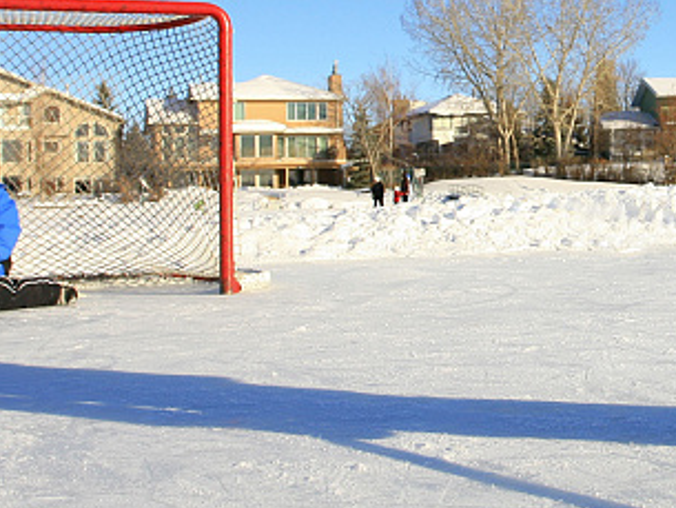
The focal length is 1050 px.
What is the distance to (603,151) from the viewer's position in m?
36.1

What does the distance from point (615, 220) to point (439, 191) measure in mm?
16530

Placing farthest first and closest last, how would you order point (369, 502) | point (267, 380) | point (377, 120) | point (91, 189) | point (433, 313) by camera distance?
1. point (377, 120)
2. point (91, 189)
3. point (433, 313)
4. point (267, 380)
5. point (369, 502)

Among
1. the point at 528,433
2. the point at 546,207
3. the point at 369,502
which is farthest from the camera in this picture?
the point at 546,207

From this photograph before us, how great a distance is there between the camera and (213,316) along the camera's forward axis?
4492mm

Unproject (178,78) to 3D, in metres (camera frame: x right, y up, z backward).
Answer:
(-0.94, 1.06, -6.54)

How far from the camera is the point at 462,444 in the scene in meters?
2.10

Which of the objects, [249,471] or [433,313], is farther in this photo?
[433,313]

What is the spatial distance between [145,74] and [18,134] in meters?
1.19

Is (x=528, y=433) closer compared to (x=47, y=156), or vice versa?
(x=528, y=433)

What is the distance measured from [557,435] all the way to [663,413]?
0.29m

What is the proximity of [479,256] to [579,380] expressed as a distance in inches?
164

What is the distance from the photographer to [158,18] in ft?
20.6

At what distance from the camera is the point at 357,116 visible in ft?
132

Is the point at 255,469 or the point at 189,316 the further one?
the point at 189,316

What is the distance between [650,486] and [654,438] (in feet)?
1.09

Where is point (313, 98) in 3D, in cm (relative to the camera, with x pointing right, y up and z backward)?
(-109, 730, -4992)

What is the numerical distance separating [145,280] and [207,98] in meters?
1.19

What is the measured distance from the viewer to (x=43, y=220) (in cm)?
778

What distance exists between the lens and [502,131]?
35250 millimetres

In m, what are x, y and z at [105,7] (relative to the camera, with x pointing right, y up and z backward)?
(-1.21, 1.31, -5.76)

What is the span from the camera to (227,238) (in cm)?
549

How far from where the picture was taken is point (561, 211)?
29.0 ft
